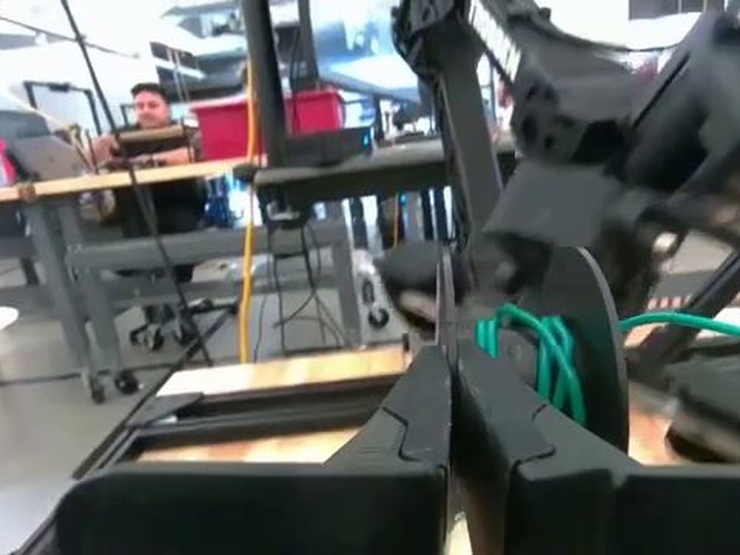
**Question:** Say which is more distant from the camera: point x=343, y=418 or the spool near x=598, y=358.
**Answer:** It would be point x=343, y=418.

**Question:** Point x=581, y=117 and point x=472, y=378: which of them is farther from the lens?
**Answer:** Point x=581, y=117 is deeper.

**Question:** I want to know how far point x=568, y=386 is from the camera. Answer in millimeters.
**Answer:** Estimated at 110 mm.

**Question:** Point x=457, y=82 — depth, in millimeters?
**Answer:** Looks like 454 mm.

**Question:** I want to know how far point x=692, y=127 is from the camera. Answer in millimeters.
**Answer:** It's 197 mm away.

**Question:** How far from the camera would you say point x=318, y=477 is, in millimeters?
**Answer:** Around 35 mm.

